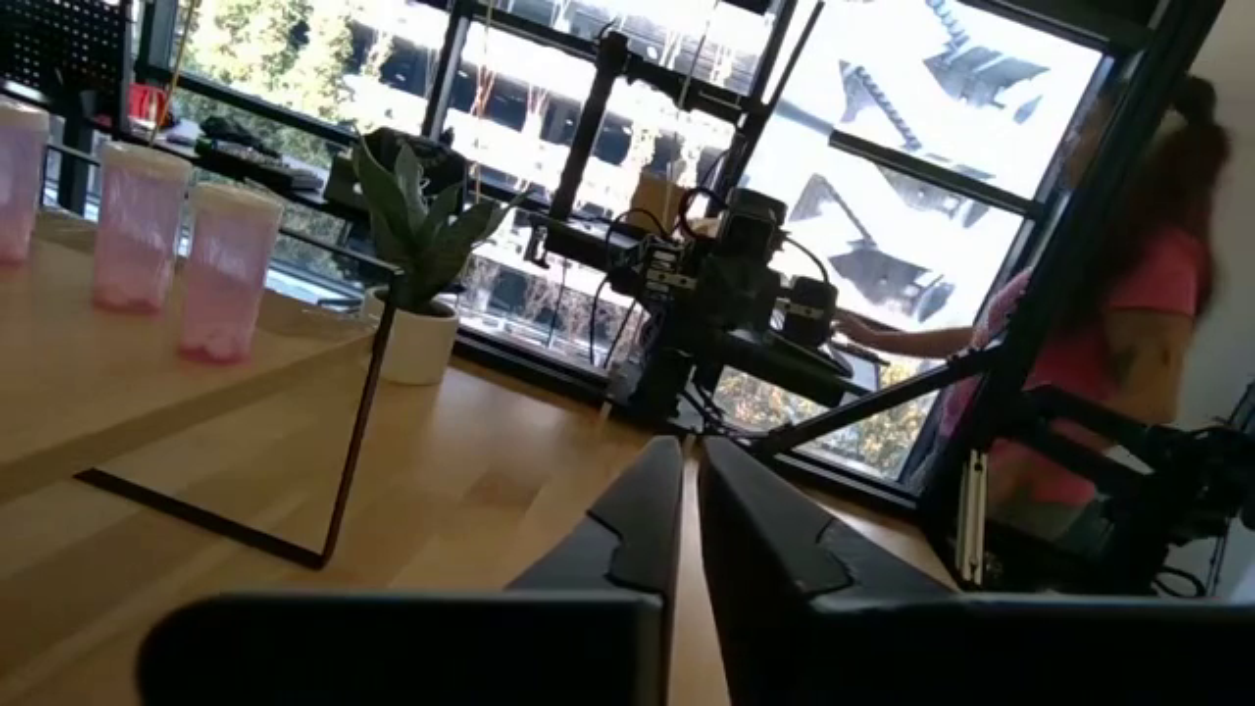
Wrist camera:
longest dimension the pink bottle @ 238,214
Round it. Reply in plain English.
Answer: I'd say 7 cm.
